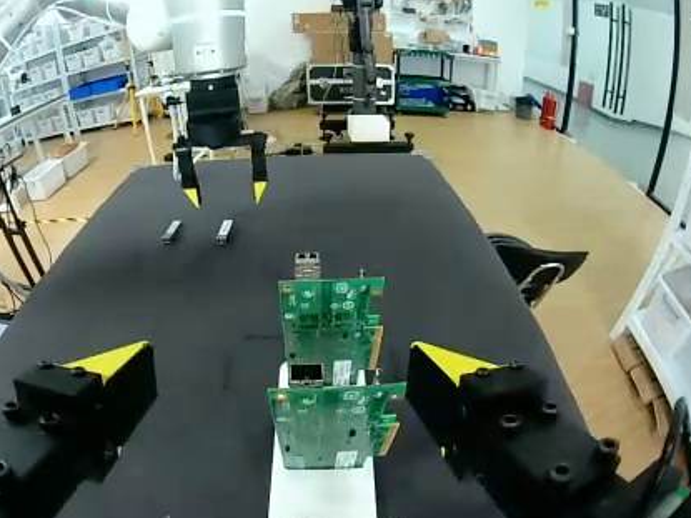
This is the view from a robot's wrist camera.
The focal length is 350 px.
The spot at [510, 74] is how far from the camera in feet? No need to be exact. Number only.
13
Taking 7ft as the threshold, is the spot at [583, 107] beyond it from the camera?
yep
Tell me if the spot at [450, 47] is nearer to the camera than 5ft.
nope
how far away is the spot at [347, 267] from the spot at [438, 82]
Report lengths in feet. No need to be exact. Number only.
13
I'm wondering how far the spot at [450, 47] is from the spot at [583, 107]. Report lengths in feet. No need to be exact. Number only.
6
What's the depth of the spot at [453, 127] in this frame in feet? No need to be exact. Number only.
11
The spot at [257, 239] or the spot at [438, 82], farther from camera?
spot at [438, 82]
